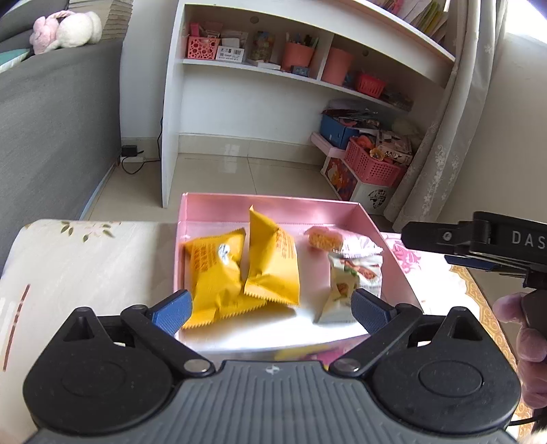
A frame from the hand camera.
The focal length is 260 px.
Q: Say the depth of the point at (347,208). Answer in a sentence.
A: The distance between the lens and the point at (347,208) is 35.7 centimetres.
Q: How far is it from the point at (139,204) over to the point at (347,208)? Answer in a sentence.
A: As the crow flies, the point at (139,204) to the point at (347,208) is 67.3 centimetres.
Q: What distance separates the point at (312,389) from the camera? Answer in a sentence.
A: Measured from the camera, the point at (312,389) is 5.1 centimetres away.
